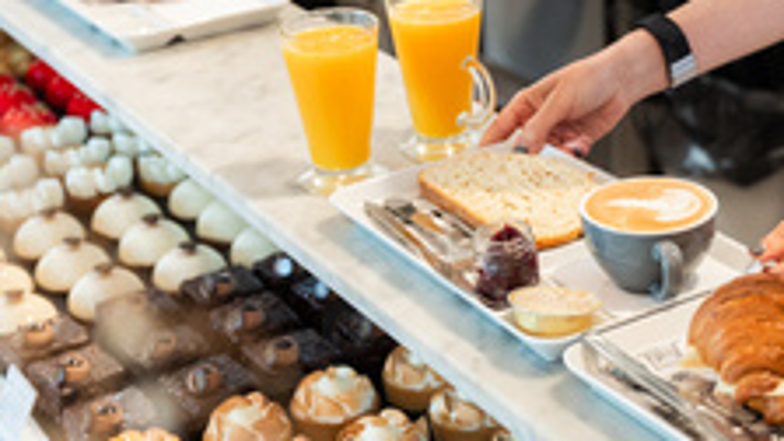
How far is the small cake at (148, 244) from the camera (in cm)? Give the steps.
Opposite edges: (120, 263), (174, 221)
Real span: about 8.4 cm
Span in pixels = sqrt((174 - 120)^2 + (263 - 221)^2) = 68 px
Focal length: about 1590 px
Distance from the camera = focal length * real span / span in pixels = 1590 * 8.4 / 68 = 196.4 cm
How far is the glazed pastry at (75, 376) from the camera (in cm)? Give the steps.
Opposite edges: (37, 407), (122, 365)
Real span: about 9.9 cm
Span in pixels = sqrt((122 - 37)^2 + (407 - 365)^2) = 95 px
Distance from the camera = focal length * real span / span in pixels = 1590 * 9.9 / 95 = 165.7 cm
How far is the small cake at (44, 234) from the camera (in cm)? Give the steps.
Opposite edges: (15, 254), (81, 222)
Real span: about 9.3 cm
Span in pixels = sqrt((81 - 15)^2 + (254 - 222)^2) = 73 px
Distance from the camera = focal length * real span / span in pixels = 1590 * 9.3 / 73 = 202.6 cm
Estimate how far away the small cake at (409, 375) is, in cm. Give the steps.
Opposite edges: (383, 364), (430, 400)
Real span: about 6.1 cm
Span in pixels = sqrt((430 - 383)^2 + (400 - 364)^2) = 59 px
Distance from the camera = focal length * real span / span in pixels = 1590 * 6.1 / 59 = 164.4 cm
